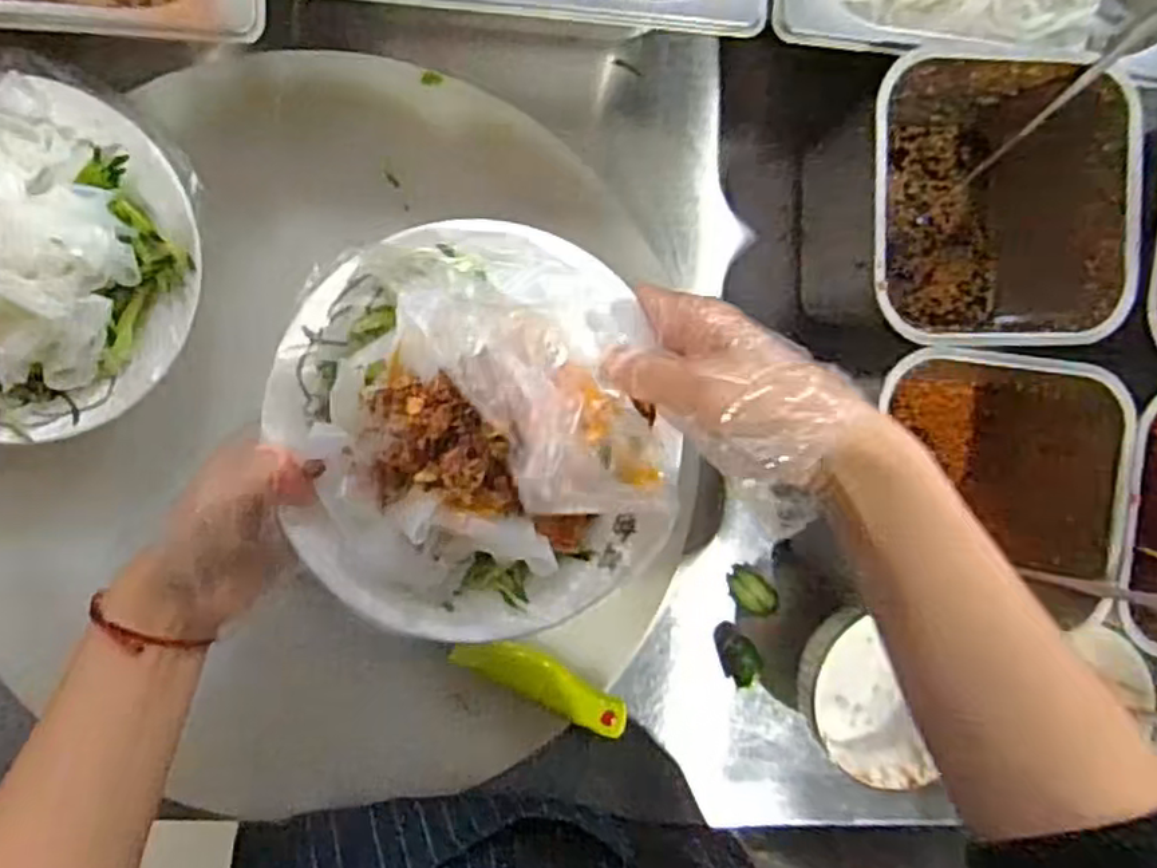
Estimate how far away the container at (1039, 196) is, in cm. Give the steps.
Edge pixels: (996, 56), (996, 347)
True size ≈ 17.4 cm
Size in pixels = 347 - 56 = 291 px
Focal length ≈ 880 px
Distance from the camera = focal length * true size / size in pixels = 880 * 17.4 / 291 = 52.6 cm
